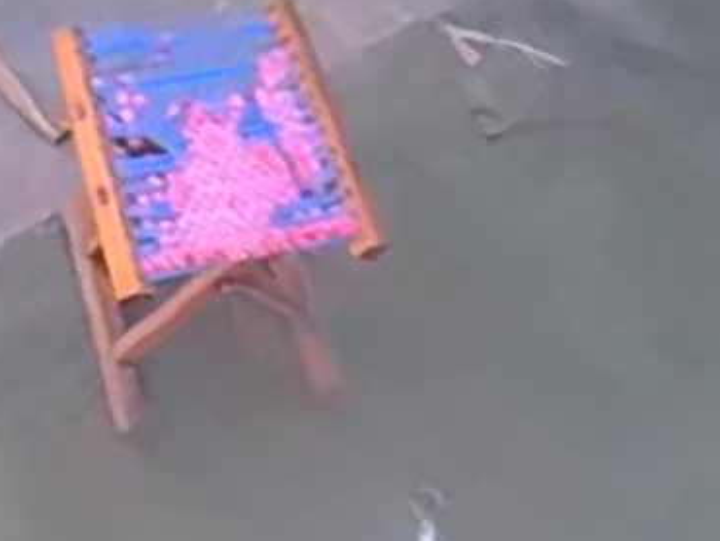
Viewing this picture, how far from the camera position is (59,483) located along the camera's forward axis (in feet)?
4.362

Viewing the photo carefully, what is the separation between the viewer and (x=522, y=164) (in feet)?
5.157

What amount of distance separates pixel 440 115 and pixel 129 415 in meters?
0.519

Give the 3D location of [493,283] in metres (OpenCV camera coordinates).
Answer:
(0.140, 0.013, 1.457)

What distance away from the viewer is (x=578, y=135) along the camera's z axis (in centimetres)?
161.0

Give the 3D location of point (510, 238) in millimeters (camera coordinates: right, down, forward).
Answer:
(163, -36, 1498)

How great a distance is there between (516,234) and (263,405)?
348 mm

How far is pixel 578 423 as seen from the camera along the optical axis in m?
1.403

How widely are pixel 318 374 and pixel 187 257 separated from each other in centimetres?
27.5

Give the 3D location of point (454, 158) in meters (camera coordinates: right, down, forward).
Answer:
(0.106, -0.128, 1.557)

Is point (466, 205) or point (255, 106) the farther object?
point (466, 205)

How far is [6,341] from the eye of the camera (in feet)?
4.541

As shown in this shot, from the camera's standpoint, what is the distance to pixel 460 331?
1421 millimetres

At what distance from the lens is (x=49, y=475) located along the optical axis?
4.362 feet

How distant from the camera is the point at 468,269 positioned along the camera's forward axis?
1460 mm

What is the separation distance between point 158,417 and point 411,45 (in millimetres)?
587

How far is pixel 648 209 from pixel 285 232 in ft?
1.808

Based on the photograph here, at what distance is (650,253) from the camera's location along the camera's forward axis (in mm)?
1534

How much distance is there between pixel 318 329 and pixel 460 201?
233mm
